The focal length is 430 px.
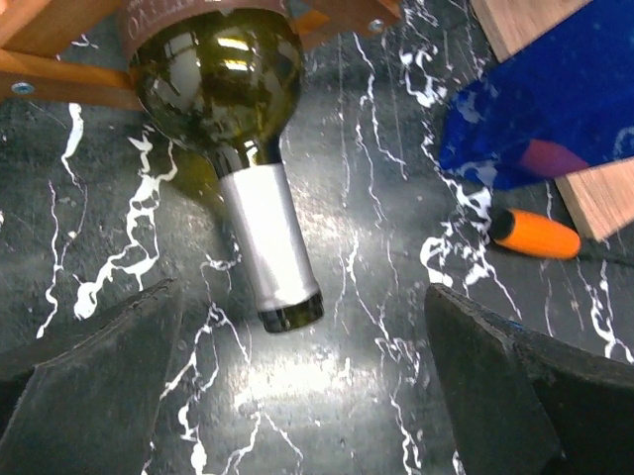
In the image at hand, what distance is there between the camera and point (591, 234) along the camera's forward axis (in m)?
0.315

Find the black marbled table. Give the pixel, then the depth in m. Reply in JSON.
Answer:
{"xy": [371, 168], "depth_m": 0.287}

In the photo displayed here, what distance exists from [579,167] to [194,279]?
22.5 cm

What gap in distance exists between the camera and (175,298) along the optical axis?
0.146m

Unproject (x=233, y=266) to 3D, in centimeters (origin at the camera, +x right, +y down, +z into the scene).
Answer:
(-5.1, 1.8, 25.9)

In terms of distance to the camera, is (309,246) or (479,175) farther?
(479,175)

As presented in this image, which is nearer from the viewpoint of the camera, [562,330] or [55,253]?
[55,253]

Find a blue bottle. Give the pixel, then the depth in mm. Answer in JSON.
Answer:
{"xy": [589, 89], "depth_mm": 193}

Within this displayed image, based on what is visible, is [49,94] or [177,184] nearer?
[49,94]

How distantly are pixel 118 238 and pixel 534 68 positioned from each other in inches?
9.66

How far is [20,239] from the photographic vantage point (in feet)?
0.754

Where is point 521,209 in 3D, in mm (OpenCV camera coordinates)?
(150, -21, 315)

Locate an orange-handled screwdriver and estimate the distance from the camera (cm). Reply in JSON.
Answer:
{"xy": [534, 233], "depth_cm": 28.5}

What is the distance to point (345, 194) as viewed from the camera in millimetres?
281

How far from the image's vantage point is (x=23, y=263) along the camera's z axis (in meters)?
0.229

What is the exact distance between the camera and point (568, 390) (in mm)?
67

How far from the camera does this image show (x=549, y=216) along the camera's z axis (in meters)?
0.321

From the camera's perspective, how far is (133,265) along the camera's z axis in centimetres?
24.4

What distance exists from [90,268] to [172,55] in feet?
0.457

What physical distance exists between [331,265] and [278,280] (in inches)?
4.08
